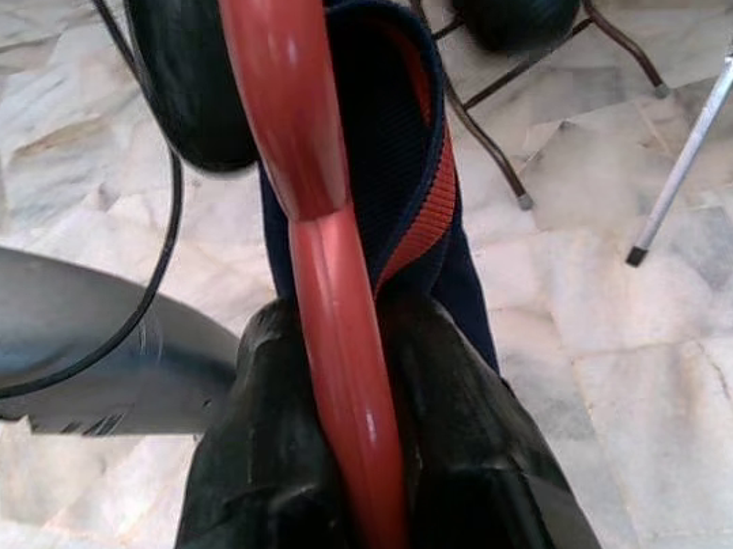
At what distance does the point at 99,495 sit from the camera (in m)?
0.844

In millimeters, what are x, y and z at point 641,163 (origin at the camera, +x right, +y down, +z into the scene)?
(525, -212, 1029)

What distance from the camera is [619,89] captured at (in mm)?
1174

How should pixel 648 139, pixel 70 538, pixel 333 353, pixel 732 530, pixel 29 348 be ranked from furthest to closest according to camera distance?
pixel 648 139 → pixel 70 538 → pixel 732 530 → pixel 29 348 → pixel 333 353

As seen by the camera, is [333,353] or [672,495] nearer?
[333,353]

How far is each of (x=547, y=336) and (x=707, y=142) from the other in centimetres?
53.0

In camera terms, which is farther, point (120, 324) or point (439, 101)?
point (120, 324)

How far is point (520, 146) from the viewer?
3.712 feet

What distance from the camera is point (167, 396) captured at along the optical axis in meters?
0.313

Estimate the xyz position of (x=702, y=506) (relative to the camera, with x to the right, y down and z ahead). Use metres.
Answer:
(0.428, 0.296, 0.677)

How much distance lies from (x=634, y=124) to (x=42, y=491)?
1.266 metres

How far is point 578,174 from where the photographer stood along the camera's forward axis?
1.048m

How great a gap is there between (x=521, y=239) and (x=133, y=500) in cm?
77.2

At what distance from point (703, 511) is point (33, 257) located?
77.9cm

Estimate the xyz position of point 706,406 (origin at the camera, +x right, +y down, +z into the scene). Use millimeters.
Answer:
(477, 186, 748)

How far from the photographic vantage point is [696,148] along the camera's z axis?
0.833 metres

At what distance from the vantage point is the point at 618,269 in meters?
0.904

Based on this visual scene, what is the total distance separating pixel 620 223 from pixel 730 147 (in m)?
0.279

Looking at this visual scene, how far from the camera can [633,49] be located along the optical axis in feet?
3.632

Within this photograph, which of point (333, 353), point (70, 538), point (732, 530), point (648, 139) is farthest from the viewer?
point (648, 139)

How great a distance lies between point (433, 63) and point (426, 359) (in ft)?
0.131

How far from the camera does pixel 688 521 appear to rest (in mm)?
671

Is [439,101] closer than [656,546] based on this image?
Yes
